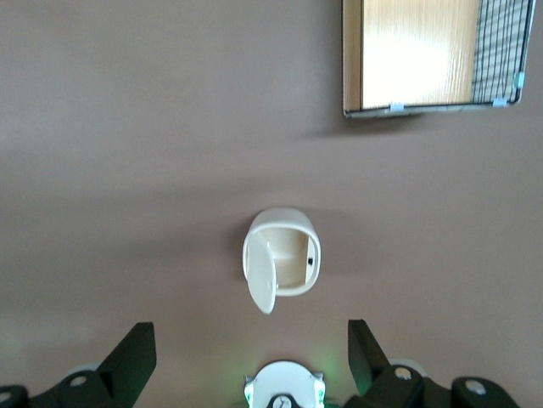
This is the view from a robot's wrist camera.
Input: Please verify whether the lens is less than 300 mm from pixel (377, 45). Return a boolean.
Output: False
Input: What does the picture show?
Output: A small white container with its lid open sits on a plain surface, with dark gripper parts at the bottom edge and a wire-sided basket at the top right.
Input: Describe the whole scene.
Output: A small white round container with an open lid stands in the middle of a plain brownish-grey surface. At the top right is part of a wire-sided basket with a light wood-look panel inside. Black gripper arms and a white rounded device with a greenish glow show along the bottom edge.
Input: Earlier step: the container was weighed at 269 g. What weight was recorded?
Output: 269 g
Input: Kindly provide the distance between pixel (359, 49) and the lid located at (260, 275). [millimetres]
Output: 387
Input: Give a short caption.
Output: Open white container below a gripper
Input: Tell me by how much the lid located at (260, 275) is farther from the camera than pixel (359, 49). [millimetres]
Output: 90
